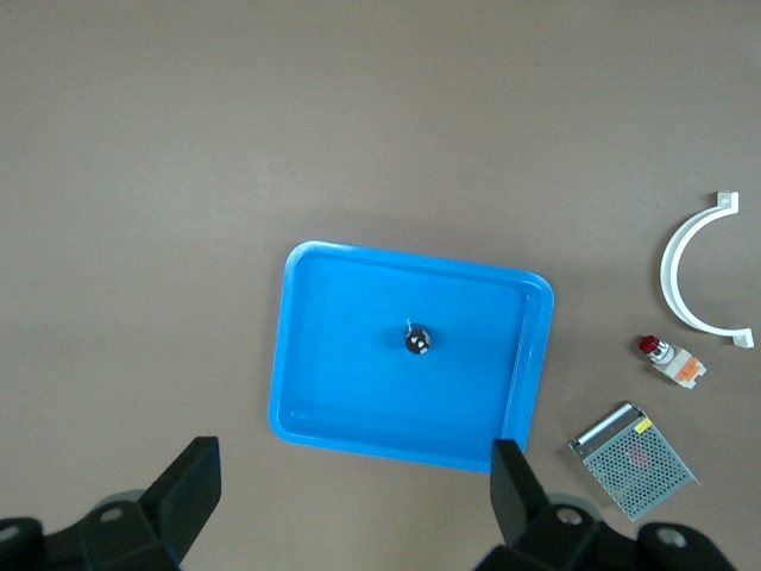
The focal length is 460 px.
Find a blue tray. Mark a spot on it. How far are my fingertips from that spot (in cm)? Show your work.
Where the fingertips would meet: pixel (355, 465), depth: about 16.4 cm
Blue tray: pixel (352, 391), depth: about 61.3 cm
Forward = object depth - fingertip depth = 61.3 - 16.4 = 44.9 cm
Right of the fingertips: about -3.2 cm
Down from the fingertips: about 7.2 cm
Straight-line distance = sqrt(forward^2 + right^2 + down^2) = sqrt(44.9^2 + (-3.2)^2 + 7.2^2) = 45.6 cm
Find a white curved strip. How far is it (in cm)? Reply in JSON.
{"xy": [728, 201], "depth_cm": 55.6}
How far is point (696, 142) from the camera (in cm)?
56.9
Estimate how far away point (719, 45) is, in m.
0.556
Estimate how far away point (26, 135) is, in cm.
58.1
